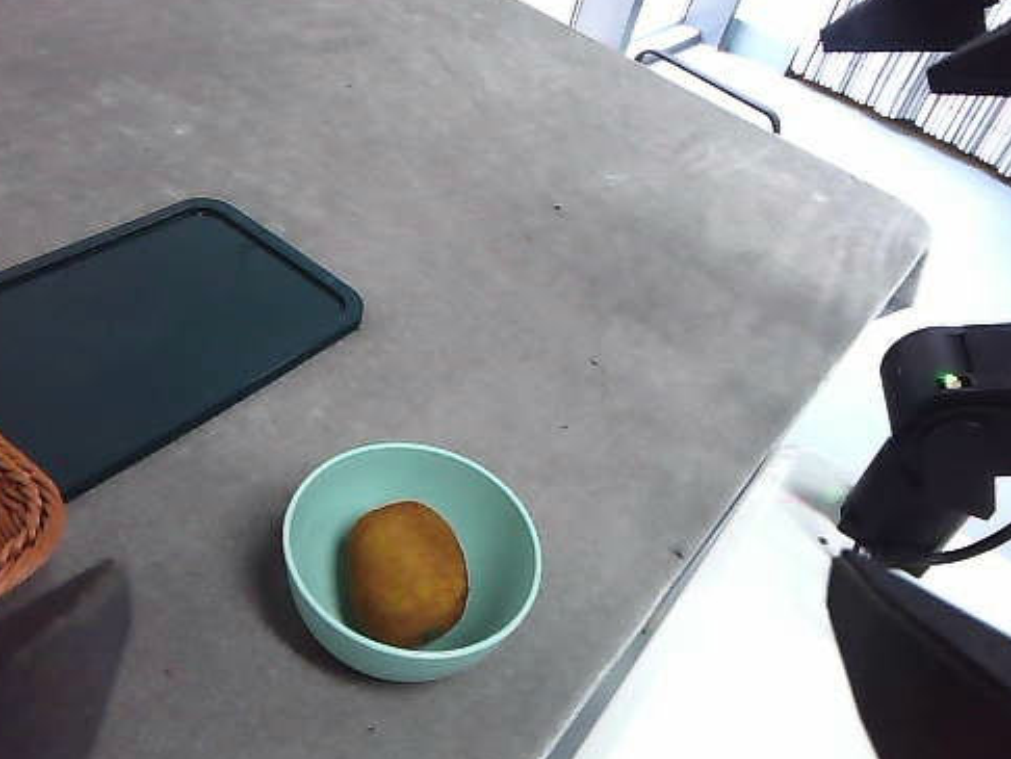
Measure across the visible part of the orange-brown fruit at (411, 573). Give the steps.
True span: about 5.9 cm
Edges: (343, 589), (465, 561)
Span in the image = sqrt((465 - 343)^2 + (589 - 561)^2) = 125 px
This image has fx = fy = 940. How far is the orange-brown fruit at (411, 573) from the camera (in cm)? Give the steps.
Distance = focal length * true span / span in the image = 940 * 5.9 / 125 = 44.4 cm
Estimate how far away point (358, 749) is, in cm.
41.0
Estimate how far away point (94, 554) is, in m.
0.448
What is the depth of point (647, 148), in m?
0.933
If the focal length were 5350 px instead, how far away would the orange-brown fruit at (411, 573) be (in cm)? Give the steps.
Distance = focal length * true span / span in the image = 5350 * 5.9 / 125 = 252.5 cm
